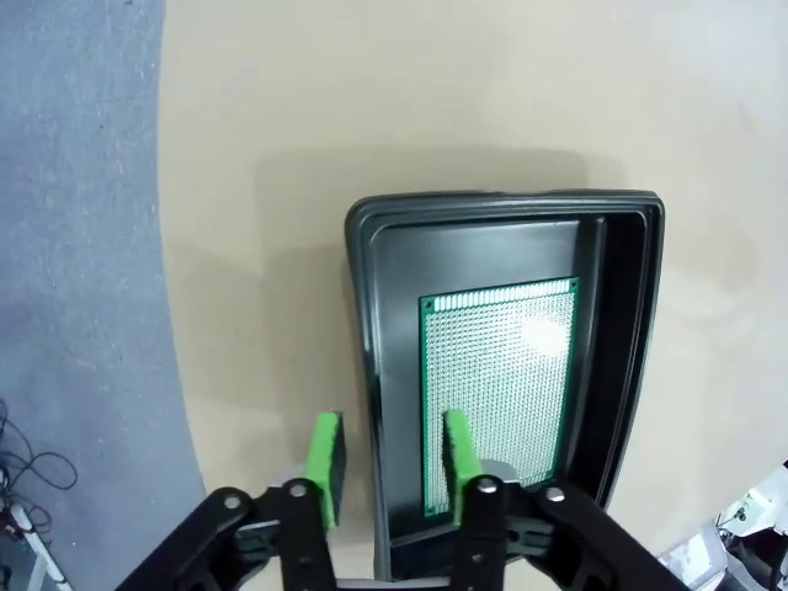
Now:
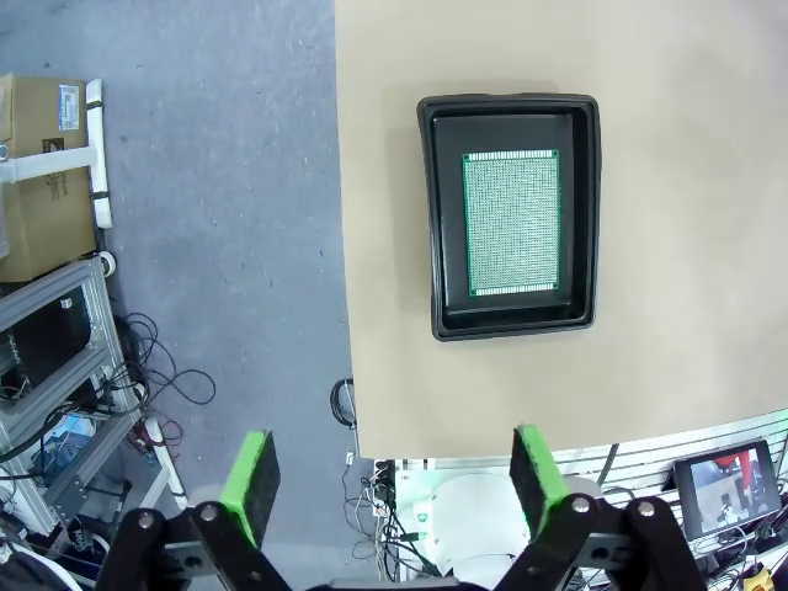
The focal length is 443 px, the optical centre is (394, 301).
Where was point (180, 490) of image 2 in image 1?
[60, 578]
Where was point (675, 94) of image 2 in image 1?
[717, 175]
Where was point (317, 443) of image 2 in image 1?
hidden
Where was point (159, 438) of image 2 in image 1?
[28, 525]
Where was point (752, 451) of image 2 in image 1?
hidden
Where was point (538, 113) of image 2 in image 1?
[558, 219]
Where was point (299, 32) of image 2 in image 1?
[154, 50]
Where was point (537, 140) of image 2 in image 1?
[545, 267]
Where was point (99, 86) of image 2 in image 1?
out of view
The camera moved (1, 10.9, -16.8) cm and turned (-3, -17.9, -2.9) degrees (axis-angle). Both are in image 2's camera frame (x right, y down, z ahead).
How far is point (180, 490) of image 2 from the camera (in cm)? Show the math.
In image 1: (60, 578)
Lens distortion: too large to triangulate
Estimated depth ~ 162.4 cm
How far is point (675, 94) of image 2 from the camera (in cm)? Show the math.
In image 1: (717, 175)
Lens distortion: too large to triangulate
Estimated depth ~ 30.7 cm
